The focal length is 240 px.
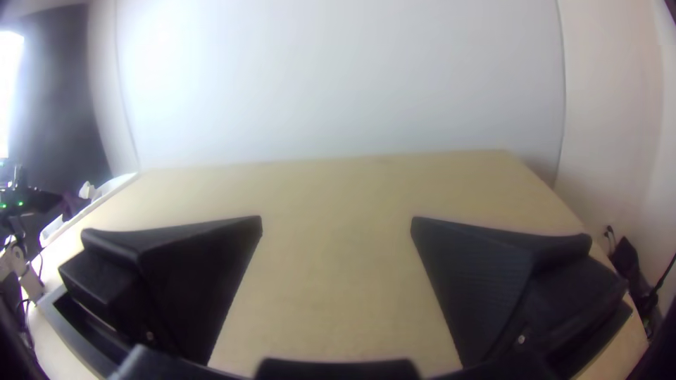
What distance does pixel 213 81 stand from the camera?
0.70 metres

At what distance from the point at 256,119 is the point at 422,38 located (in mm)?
534

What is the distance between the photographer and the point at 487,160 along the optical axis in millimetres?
448

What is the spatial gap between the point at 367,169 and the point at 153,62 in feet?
3.22

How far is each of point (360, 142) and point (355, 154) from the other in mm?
38

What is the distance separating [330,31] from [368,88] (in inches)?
7.28

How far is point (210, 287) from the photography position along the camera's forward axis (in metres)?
0.06

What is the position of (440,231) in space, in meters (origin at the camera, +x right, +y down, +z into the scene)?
(0.038, 0.026, 0.081)

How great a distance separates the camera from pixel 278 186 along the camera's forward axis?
483mm

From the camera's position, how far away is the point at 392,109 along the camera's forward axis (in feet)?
2.02

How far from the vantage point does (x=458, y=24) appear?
501 millimetres

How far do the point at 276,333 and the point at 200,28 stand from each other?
874mm

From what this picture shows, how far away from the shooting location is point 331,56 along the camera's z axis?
597 millimetres

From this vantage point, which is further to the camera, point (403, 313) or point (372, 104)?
point (372, 104)

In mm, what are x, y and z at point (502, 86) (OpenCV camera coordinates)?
(450, -207, 530)

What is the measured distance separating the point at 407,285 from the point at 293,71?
1.945 feet

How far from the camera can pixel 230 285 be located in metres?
0.07

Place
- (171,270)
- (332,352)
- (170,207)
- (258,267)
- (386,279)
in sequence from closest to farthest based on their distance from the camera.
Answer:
(171,270), (332,352), (386,279), (258,267), (170,207)

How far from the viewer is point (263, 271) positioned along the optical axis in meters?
0.26

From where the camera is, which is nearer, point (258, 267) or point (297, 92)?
point (258, 267)

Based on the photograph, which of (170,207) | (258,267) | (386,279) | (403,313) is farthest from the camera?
(170,207)

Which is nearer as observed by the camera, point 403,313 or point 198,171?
point 403,313

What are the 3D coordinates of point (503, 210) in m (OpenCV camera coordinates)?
(0.241, 0.071, 0.290)
